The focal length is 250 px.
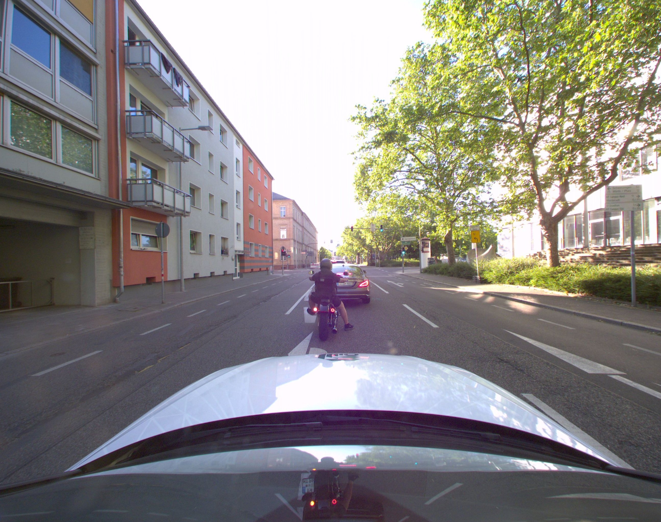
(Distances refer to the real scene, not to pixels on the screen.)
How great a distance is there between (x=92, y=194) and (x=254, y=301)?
6.16 metres

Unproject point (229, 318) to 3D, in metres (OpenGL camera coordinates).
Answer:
(-3.06, -1.68, -7.16)

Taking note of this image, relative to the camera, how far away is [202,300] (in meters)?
10.7

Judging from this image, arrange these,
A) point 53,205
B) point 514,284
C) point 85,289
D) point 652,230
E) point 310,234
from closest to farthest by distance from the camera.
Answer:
point 53,205 < point 85,289 < point 514,284 < point 652,230 < point 310,234

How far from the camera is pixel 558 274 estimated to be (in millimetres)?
10065

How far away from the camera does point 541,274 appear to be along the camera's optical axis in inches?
425

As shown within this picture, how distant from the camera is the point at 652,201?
1783 cm

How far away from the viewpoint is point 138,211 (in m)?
10.6

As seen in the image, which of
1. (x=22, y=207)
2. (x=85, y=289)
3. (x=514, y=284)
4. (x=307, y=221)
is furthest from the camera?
(x=307, y=221)

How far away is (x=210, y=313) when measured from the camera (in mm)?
7889

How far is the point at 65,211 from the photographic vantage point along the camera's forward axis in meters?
8.45

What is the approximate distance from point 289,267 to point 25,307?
39852mm

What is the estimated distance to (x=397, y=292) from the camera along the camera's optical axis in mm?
11688

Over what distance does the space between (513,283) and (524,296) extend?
342cm

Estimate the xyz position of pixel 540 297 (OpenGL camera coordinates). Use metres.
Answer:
(7.68, -1.41, -9.24)

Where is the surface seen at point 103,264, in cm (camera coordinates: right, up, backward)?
(-858, -17, -916)

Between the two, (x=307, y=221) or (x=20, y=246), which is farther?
(x=307, y=221)

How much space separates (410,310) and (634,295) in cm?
670

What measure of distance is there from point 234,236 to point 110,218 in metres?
10.7

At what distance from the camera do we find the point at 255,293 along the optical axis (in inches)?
502

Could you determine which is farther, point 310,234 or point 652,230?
point 310,234

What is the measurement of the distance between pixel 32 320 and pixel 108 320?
185 centimetres

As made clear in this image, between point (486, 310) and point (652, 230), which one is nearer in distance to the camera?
point (486, 310)
